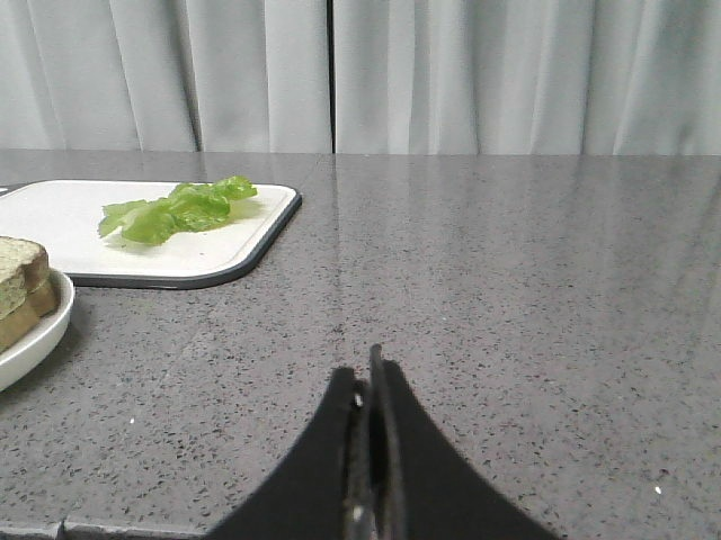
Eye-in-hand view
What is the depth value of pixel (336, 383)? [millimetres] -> Pixel (336, 383) sits about 104 millimetres away.
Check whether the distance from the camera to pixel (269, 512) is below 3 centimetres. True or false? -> False
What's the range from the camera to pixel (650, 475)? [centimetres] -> That's 22.5 centimetres.
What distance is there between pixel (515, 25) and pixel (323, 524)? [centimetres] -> They're about 72.5 centimetres apart.
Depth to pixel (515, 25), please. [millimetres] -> 686 millimetres.
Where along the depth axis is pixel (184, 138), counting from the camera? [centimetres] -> It's about 79.8 centimetres away.
